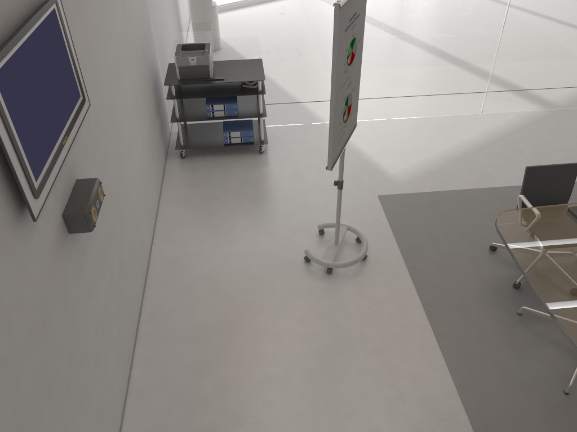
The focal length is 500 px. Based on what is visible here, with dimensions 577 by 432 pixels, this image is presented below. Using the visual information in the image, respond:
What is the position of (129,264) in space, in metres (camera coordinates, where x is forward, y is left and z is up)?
(3.51, 1.12, -0.34)

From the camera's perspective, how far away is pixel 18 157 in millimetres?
1814

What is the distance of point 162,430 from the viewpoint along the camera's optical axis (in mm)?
2996

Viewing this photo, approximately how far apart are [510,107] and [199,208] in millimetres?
4013

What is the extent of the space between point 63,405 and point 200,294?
1.70 m

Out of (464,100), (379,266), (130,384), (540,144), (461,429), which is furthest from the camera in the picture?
(464,100)

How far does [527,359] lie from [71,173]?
10.0 ft

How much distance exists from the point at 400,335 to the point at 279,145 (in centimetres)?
278

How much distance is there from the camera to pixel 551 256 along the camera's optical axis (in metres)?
3.09

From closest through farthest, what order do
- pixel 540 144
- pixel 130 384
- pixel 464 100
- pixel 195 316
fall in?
pixel 130 384
pixel 195 316
pixel 540 144
pixel 464 100

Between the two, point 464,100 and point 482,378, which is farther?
point 464,100

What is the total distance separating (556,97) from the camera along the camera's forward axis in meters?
6.08

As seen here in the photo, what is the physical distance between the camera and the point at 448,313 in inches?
144

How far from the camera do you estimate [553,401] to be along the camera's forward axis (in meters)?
3.11

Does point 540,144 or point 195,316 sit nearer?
point 195,316

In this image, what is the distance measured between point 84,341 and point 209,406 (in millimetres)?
983

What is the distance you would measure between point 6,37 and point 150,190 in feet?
8.46

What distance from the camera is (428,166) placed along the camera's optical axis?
17.1ft

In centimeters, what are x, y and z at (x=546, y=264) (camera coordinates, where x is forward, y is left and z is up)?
(304, -157, -29)

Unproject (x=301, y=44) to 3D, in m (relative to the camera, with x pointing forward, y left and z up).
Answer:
(5.36, -0.14, 1.85)

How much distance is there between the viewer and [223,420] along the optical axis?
3042 mm

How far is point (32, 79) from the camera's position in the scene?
1.99 meters
